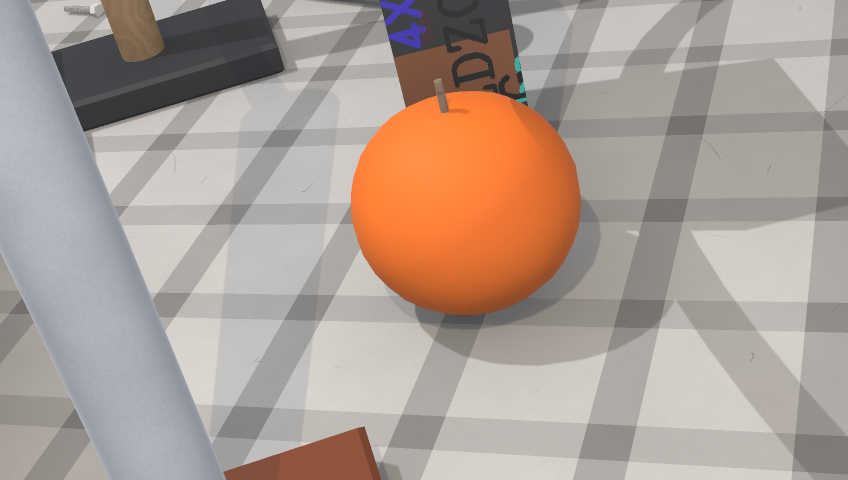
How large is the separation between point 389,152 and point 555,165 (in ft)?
0.159

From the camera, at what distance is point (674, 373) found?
0.361 m

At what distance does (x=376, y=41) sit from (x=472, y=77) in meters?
0.178

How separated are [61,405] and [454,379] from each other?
0.422 ft

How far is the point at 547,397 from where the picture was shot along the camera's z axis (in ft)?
1.195

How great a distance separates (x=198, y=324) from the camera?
16.94 inches

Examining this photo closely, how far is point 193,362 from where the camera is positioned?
0.413m

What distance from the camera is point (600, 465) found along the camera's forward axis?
338mm

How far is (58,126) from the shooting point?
234mm

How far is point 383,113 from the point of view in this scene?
1.728 ft

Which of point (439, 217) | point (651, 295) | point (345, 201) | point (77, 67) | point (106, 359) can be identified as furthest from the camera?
point (77, 67)

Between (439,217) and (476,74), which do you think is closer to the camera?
(439,217)

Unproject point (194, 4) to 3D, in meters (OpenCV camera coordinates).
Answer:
(-0.120, -0.123, 0.671)

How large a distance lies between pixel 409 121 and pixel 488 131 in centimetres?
2.6

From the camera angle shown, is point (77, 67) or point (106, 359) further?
point (77, 67)

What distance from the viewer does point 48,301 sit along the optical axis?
24.8cm

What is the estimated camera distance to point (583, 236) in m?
0.425

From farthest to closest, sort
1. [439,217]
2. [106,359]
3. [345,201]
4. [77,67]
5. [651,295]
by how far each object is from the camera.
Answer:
1. [77,67]
2. [345,201]
3. [651,295]
4. [439,217]
5. [106,359]

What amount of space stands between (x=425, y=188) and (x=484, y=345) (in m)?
0.056

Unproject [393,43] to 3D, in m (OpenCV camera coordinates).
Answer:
(-0.010, -0.062, 0.406)

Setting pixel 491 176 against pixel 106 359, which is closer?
pixel 106 359

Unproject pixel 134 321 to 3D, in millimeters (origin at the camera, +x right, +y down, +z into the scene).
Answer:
(-58, 16, 257)

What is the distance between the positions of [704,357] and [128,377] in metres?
0.174
